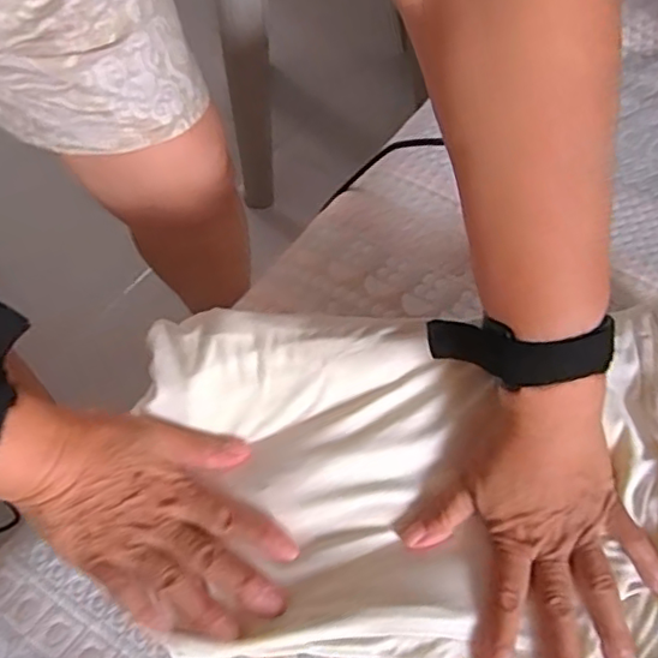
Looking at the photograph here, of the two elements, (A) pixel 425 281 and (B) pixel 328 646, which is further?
(A) pixel 425 281

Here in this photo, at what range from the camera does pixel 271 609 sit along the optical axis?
36.8 centimetres

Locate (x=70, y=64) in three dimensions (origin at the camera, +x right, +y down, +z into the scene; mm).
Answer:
(-164, -168, 461)

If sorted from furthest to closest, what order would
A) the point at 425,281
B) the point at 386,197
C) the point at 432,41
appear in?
the point at 386,197, the point at 425,281, the point at 432,41

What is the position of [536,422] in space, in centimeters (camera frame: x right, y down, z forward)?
(10.4, 4.7, 33.3)

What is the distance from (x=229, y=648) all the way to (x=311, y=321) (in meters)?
0.187

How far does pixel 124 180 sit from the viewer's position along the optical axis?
54.3 cm

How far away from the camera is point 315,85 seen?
3.967 feet

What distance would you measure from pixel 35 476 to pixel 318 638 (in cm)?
17.2

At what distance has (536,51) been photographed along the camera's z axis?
0.242 metres

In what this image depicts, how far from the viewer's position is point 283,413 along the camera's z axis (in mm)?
417

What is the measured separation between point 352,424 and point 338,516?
5.5 centimetres

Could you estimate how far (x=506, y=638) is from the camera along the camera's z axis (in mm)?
344

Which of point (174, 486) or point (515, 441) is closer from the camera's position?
point (515, 441)

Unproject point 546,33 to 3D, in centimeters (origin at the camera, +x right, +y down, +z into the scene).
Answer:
(7.6, -10.3, 23.7)

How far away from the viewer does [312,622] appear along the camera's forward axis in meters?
0.360

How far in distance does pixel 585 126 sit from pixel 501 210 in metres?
0.047

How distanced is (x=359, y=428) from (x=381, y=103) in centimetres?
92.4

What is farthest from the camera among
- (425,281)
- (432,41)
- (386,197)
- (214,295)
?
(214,295)

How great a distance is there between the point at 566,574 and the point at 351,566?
0.119 metres

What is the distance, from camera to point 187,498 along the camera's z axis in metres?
0.393

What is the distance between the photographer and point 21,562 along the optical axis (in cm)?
40.9

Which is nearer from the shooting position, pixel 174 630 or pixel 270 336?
pixel 174 630
